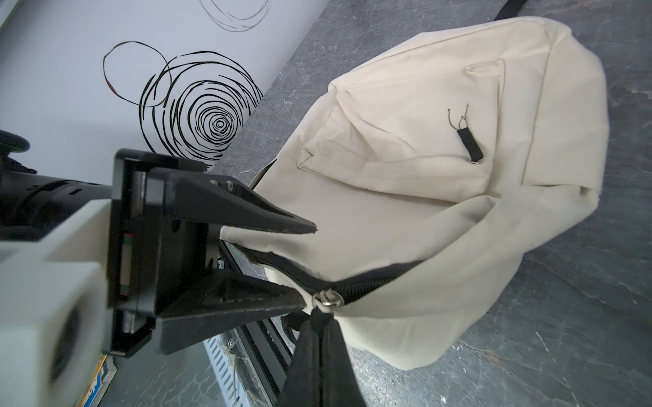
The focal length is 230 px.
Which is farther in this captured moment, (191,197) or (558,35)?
(558,35)

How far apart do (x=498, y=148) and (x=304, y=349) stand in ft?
0.85

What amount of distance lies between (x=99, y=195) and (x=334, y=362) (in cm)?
14.5

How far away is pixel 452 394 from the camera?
0.756 feet

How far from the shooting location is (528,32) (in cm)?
24.4

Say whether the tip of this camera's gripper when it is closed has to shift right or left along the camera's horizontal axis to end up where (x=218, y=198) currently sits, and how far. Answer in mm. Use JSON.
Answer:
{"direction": "left", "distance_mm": 51}

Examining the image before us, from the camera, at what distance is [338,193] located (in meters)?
0.29

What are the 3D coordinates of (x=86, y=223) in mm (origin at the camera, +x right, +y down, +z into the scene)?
(-89, 7, 87)

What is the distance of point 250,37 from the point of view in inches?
23.20

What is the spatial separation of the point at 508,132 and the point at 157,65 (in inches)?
25.65

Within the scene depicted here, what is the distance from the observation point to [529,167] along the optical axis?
0.687 ft

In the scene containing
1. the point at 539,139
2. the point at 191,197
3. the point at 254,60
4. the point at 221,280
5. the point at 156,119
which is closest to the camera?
the point at 191,197

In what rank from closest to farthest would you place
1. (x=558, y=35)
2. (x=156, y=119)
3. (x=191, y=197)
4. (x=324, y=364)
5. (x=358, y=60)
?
1. (x=324, y=364)
2. (x=191, y=197)
3. (x=558, y=35)
4. (x=358, y=60)
5. (x=156, y=119)

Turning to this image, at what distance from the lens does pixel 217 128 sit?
64.1cm

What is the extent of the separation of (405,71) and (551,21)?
14.6 cm

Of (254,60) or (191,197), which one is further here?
(254,60)

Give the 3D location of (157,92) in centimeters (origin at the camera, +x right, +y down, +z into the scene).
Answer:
(-37.4, -23.7, 52.4)

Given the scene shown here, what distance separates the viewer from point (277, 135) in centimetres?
52.0

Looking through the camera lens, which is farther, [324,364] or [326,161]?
[326,161]

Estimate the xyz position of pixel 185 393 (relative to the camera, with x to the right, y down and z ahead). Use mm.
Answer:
(-232, 310, 395)

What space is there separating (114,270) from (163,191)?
0.137 ft

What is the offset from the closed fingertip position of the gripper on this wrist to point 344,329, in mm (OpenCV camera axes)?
(14, 20, 40)

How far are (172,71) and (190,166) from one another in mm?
519

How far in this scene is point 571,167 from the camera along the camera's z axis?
18.8 centimetres

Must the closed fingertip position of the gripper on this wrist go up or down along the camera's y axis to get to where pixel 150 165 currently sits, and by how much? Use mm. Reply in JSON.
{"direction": "up", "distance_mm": 68}

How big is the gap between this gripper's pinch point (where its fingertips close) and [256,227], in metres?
0.06

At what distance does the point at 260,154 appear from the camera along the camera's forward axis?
0.53 meters
